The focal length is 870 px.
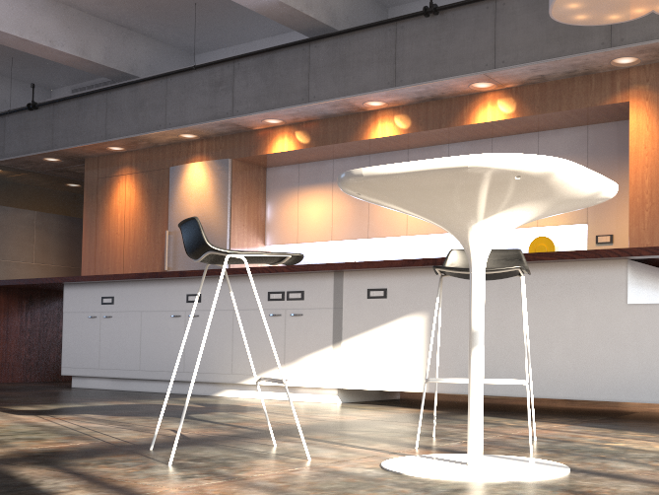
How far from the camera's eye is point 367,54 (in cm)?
816

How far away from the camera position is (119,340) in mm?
7414

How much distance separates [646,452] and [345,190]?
157 centimetres

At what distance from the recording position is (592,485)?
243 centimetres

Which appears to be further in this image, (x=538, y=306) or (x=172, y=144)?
(x=172, y=144)

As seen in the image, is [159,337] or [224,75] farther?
[224,75]

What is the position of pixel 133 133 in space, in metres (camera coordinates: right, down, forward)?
(-2.18, -1.26, 10.11)

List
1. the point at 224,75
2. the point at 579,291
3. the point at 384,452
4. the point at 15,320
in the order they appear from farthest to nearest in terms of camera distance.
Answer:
the point at 224,75 > the point at 15,320 > the point at 579,291 > the point at 384,452

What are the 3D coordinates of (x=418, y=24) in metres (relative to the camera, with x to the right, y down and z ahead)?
(0.79, -1.97, 7.85)

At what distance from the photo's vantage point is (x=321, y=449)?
10.8 feet

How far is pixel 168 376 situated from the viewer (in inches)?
276

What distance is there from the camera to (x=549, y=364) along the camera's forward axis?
5021mm

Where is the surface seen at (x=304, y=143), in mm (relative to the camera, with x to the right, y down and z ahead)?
(-247, -1068, 9185)

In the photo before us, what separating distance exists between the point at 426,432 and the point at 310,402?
2157 millimetres

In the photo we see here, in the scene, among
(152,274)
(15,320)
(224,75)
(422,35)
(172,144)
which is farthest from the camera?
(172,144)

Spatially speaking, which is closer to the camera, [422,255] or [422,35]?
[422,35]

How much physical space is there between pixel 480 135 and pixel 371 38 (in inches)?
53.4

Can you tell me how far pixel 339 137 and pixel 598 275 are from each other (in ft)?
14.6

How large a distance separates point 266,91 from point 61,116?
3.30 metres

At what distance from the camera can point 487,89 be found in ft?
25.7

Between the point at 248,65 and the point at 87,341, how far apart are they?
326 cm

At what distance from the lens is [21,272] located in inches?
467

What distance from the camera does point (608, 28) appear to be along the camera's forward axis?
6.73 metres
